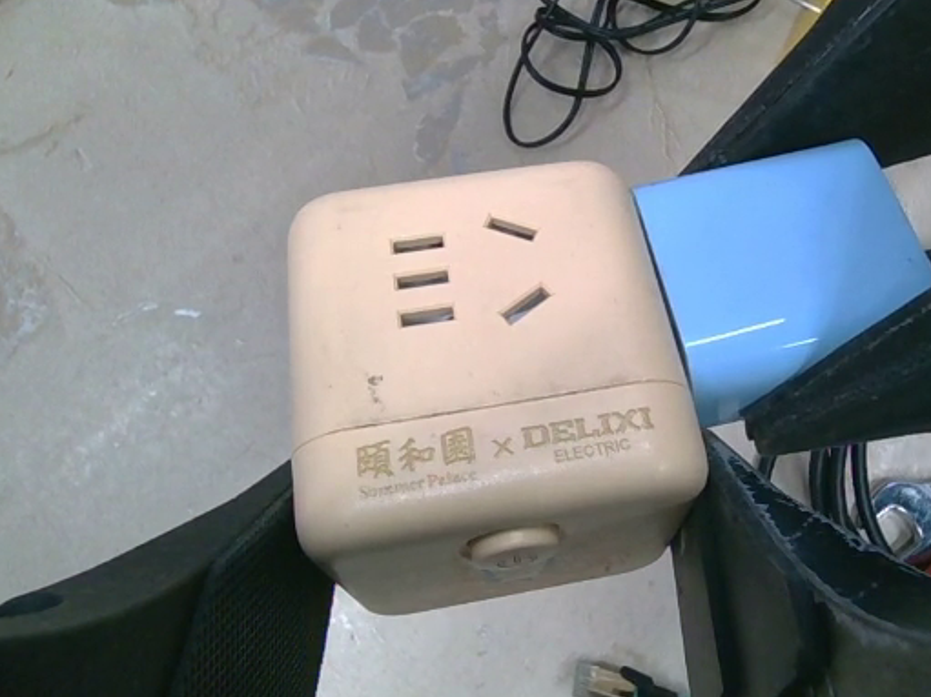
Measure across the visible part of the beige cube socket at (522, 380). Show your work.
Real size ≈ 5.4 cm
Endpoints: (293, 414), (681, 358)
Apparent size = √((681 - 293)² + (414 - 358)²) = 392 px
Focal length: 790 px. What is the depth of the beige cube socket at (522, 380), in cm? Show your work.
Depth = focal length × real size / apparent size = 790 × 5.4 / 392 = 10.9 cm
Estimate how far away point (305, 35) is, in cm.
31.3
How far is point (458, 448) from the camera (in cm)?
10.2
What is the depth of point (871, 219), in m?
0.125
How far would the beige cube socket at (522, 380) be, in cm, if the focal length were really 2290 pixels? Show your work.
Depth = focal length × real size / apparent size = 2290 × 5.4 / 392 = 31.5 cm
